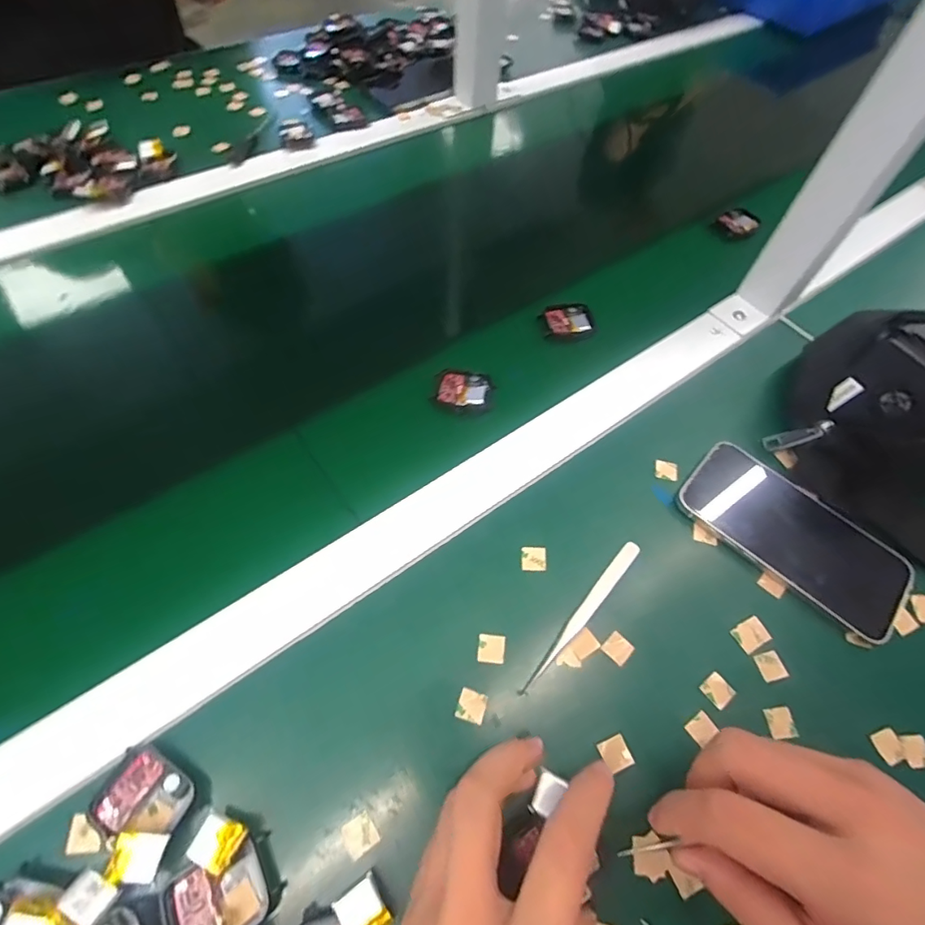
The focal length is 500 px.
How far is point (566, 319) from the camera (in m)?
0.430
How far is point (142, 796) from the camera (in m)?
0.236
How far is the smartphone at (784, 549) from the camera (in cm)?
33.4
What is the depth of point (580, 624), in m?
0.301
